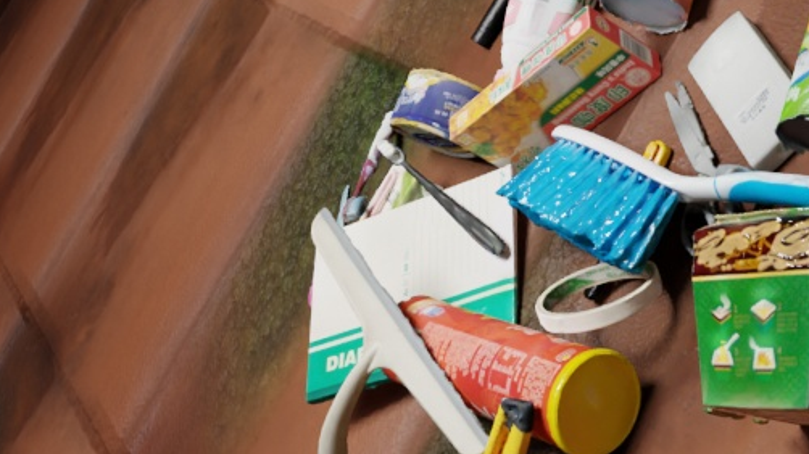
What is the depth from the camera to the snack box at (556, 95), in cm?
112.3
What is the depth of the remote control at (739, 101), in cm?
99.8
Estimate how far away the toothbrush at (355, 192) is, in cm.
130.2
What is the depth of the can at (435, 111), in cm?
122.6
